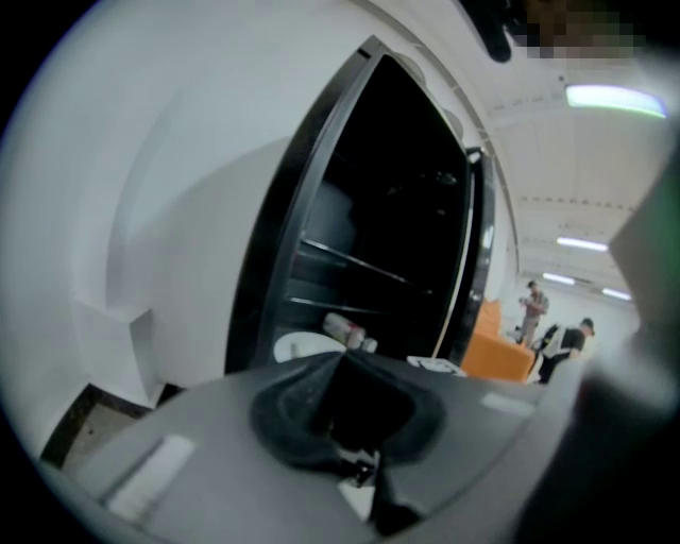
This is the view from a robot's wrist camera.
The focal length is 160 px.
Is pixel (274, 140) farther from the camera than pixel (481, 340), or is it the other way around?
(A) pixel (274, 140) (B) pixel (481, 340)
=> B
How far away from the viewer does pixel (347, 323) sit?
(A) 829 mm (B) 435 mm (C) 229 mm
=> B
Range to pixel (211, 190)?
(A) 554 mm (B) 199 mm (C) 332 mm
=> C
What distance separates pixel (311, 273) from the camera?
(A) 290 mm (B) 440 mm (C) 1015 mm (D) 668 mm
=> B
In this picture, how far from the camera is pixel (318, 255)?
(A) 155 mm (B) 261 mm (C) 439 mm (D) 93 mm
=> C
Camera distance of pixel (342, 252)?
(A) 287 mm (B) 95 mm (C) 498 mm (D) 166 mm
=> C
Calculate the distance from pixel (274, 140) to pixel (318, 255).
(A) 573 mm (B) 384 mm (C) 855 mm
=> B
